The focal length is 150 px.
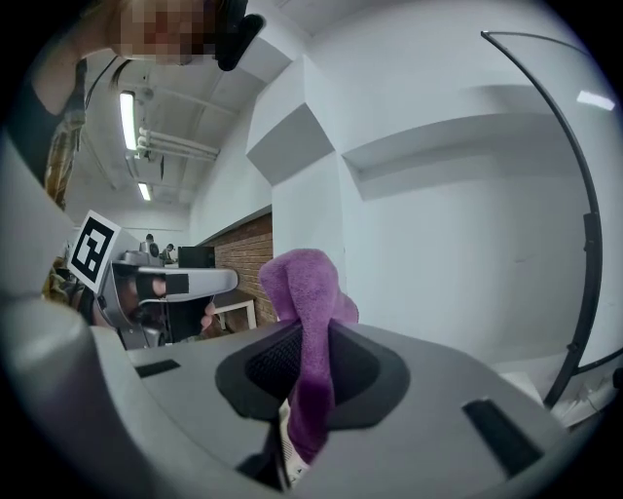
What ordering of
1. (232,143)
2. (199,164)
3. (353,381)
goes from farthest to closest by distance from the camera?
1. (199,164)
2. (232,143)
3. (353,381)

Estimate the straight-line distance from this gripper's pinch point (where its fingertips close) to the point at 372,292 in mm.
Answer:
535

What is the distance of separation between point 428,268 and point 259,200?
3.233 feet

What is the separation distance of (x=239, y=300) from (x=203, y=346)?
53.34 inches

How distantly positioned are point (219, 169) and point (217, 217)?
2.497ft

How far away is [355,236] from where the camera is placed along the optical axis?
0.51 m

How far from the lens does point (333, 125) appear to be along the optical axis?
491mm

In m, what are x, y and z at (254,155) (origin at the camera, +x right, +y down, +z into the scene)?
(-0.286, -0.434, 0.605)

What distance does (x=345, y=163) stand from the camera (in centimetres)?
50.7

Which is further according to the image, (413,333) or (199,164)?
(199,164)

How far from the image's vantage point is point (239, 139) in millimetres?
1302

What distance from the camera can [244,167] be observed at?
1131 millimetres

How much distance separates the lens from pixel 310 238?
1.811 ft

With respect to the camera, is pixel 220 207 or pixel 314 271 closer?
pixel 314 271

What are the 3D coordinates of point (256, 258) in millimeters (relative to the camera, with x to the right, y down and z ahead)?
(-508, 104, 1230)

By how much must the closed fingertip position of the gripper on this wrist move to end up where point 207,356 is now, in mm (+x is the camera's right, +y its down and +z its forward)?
(-41, -4, -59)

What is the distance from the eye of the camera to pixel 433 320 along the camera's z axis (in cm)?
40.7

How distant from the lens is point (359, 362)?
0.210ft

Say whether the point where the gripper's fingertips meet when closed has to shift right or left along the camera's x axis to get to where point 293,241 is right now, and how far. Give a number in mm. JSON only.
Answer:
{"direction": "left", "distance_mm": 83}

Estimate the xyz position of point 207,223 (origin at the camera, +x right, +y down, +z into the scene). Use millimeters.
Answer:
(-1658, -359, 1977)

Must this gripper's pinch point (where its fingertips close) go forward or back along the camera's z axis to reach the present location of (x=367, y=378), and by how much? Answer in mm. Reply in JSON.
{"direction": "back", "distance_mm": 50}

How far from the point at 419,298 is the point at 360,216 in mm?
376

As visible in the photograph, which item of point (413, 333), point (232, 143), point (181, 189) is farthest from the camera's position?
point (181, 189)

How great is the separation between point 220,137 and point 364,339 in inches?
117.75

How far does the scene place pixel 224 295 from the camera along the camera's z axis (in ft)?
4.18

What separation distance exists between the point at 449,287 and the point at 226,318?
8.527 ft

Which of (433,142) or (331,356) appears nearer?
(331,356)
